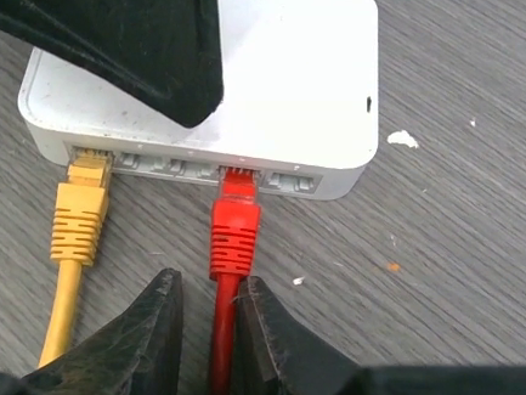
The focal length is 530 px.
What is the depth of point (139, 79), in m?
0.116
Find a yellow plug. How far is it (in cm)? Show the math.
Pixel: (80, 204)
Edges: (51, 256), (93, 263)
Size in the image = √((93 − 51)² + (263 − 256)²) = 43 px
Real size ≈ 1.1 cm
Depth = focal length × real size ÷ size in the image = 530 × 1.1 ÷ 43 = 13.6 cm
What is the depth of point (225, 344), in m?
0.141
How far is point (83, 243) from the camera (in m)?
0.143
